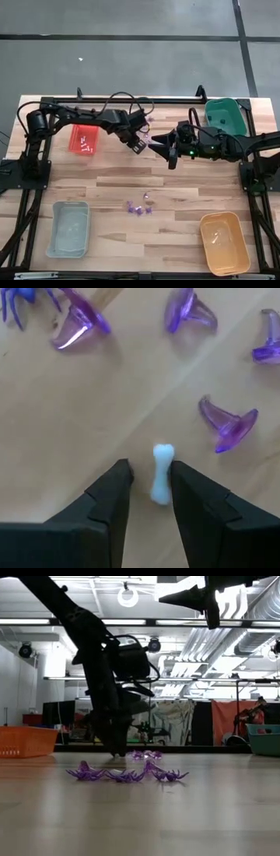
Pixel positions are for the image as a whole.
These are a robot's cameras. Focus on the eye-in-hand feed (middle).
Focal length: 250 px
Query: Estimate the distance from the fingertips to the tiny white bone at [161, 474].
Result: 4 mm.
